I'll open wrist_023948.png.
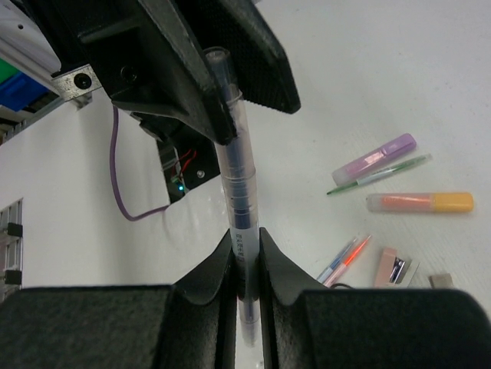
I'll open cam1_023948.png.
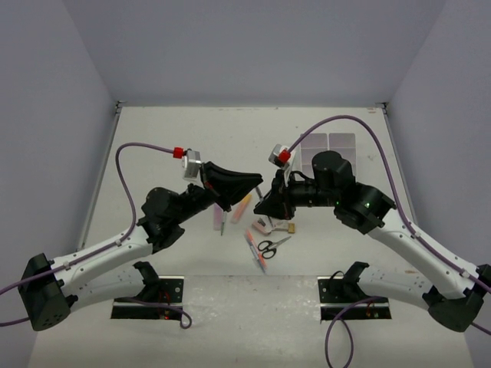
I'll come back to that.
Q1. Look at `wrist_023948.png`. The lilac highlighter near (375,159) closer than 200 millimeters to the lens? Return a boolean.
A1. False

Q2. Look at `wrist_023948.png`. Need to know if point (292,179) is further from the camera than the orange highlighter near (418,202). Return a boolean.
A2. True

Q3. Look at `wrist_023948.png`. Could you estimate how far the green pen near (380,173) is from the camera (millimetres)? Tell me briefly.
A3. Somewhere near 414 millimeters.

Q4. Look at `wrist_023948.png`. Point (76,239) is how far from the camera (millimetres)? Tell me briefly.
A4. Close to 598 millimeters.

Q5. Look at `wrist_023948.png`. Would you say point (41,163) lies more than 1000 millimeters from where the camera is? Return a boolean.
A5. False

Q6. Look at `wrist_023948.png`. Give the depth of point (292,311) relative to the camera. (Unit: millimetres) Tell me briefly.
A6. 41 millimeters or so.

